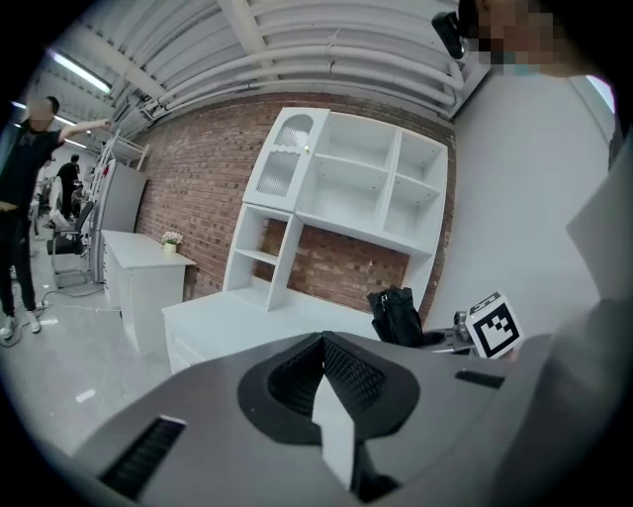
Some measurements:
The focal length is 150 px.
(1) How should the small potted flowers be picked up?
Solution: Grip the pot gently and keep it upright, without squeezing the flowers.
(2) Distance of the point at pixel (395, 315) from the lens (inches)? Answer in JSON.
Solution: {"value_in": 8.1}
(3) Let me know the depth of pixel (327, 230). (in inches) Answer in JSON.
Solution: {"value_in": 35.6}
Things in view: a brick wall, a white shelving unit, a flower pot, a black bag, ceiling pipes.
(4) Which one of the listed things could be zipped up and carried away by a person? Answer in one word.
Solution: Bag
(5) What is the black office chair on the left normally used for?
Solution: Sitting on
